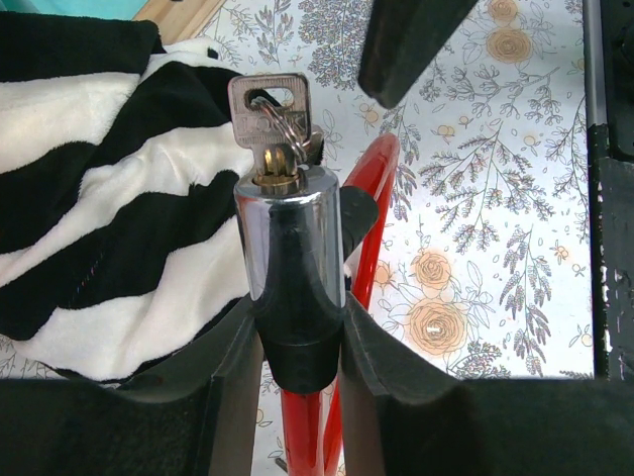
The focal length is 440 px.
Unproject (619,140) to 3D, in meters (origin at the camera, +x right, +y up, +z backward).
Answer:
(0.237, 0.076, -0.343)

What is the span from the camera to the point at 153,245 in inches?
10.04

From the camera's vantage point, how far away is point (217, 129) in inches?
12.07

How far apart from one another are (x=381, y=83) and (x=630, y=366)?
32.7cm

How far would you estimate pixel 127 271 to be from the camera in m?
0.25

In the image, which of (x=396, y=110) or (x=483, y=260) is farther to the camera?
(x=396, y=110)

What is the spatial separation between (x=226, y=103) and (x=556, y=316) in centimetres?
28.1

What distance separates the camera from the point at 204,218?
0.865 feet

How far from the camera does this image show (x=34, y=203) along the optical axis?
24.0 cm

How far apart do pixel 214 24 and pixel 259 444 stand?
366 millimetres

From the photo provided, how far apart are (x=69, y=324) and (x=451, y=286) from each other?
0.827ft

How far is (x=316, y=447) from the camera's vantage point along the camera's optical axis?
137mm

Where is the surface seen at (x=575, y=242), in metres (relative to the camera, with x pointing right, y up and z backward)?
(0.194, -0.003, -0.327)

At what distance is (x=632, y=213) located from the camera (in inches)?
13.04

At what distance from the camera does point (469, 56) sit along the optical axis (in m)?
0.39

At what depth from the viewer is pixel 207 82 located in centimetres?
31.2

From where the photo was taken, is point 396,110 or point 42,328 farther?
point 396,110

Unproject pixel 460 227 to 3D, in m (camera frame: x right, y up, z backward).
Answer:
(0.110, 0.008, -0.334)

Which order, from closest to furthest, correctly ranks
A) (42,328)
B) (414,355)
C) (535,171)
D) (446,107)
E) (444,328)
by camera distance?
(414,355)
(42,328)
(444,328)
(535,171)
(446,107)

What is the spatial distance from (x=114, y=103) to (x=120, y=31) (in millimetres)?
50

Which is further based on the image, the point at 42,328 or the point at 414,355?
the point at 42,328

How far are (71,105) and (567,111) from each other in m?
0.37

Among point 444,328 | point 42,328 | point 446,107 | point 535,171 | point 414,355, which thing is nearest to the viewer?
point 414,355
